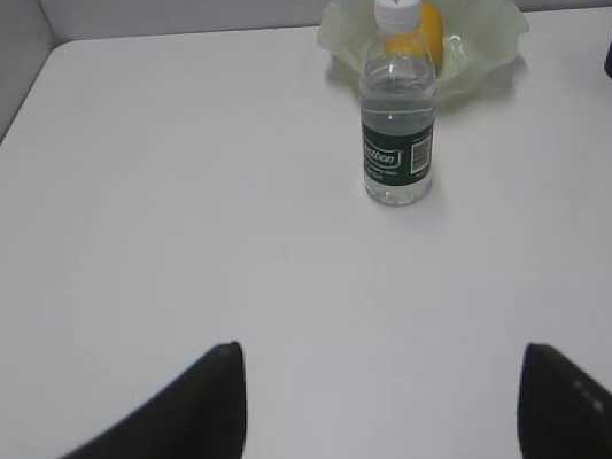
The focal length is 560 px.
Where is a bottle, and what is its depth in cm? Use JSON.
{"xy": [399, 76], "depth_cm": 40.4}
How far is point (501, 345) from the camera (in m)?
0.387
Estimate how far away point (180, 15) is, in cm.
67.4
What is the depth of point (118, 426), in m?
0.086
